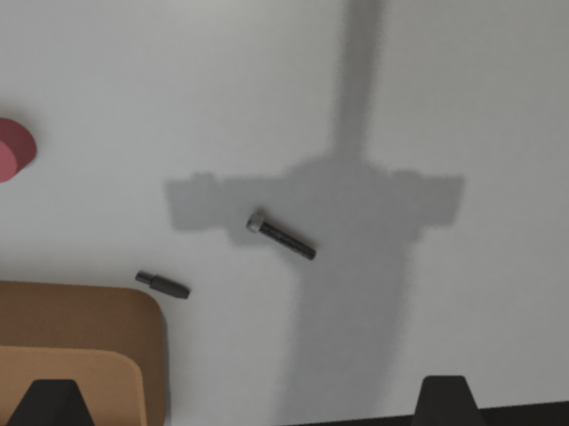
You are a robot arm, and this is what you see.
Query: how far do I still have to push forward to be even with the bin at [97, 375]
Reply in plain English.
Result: 6.0 inches.
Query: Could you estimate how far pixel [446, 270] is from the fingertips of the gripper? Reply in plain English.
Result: 8.8 inches, roughly.
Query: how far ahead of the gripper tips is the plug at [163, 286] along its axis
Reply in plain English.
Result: Still 5.8 inches.
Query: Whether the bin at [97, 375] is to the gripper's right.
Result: no
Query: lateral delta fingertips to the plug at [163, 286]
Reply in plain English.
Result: 3.0 inches left, roughly.
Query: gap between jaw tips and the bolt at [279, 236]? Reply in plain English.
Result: That's about 6.2 inches.
